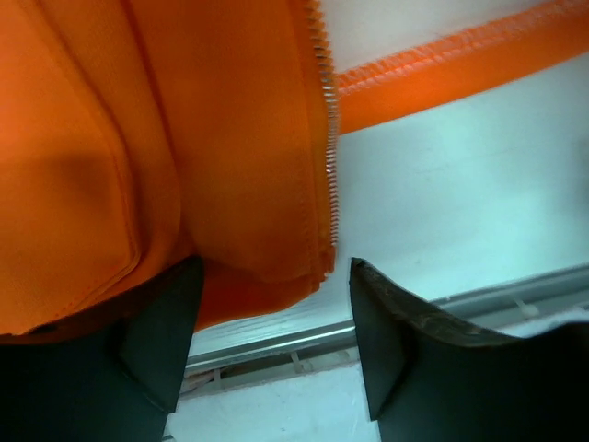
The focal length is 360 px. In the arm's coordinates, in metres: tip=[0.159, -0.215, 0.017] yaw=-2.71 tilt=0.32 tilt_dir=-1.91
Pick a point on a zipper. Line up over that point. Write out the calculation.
Zipper: pixel (316, 25)
Going straight down, the gripper lands at: (274, 265)
Gap right in the image ≈ 0.014 m
Gap up in the image ≈ 0.087 m
Image right, in the arm's axes = (cos(yaw), sin(yaw)) = (cos(-2.71), sin(-2.71)) = (-0.908, -0.418)
Image up, in the arm's axes = (-sin(yaw), cos(yaw)) = (0.418, -0.908)
Move = gap right × image right + gap up × image up = 0.014 × (-0.908, -0.418) + 0.087 × (0.418, -0.908) = (0.024, -0.085) m
New position = tip + move = (0.159, -0.215) + (0.024, -0.085) = (0.183, -0.300) m
Distance to move = √(0.024² + (-0.085)²) = 0.088 m
Lined up before moving (within 0.02 m)? 0.088 ≥ 0.02, so no
